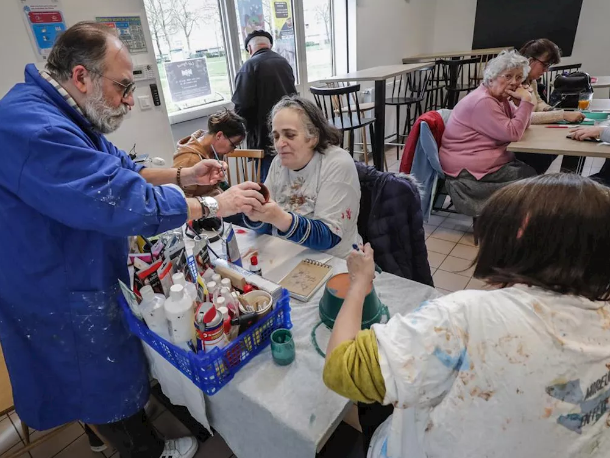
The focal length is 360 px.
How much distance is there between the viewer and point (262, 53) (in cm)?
307

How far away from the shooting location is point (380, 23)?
5.16 metres

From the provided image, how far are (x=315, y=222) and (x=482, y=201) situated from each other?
187 cm

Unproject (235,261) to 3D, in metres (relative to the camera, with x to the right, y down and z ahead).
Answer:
(-0.27, 0.12, 1.35)

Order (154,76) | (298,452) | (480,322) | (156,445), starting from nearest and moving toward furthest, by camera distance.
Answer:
(480,322), (298,452), (156,445), (154,76)

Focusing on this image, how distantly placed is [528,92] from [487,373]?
2.76 meters

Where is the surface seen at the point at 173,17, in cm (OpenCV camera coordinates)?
(-117, -188, 305)

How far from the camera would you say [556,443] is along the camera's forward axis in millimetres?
631

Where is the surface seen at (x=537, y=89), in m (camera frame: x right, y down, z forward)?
(2.36, -1.43, 3.77)

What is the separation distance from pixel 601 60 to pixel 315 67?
426 cm

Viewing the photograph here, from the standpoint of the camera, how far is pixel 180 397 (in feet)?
3.57

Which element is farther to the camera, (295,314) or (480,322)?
(295,314)

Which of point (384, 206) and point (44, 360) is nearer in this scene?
point (44, 360)

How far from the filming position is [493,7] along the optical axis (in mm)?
5943

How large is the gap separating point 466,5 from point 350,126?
174 inches

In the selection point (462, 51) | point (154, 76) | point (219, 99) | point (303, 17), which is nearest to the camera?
point (154, 76)

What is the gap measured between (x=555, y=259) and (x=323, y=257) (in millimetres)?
825

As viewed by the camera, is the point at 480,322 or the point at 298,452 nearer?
the point at 480,322

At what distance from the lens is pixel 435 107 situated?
5971 mm

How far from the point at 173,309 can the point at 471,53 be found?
6.45m

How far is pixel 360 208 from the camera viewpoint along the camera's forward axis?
1.68 meters

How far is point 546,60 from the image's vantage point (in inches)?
123

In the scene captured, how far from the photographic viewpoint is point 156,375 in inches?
48.6
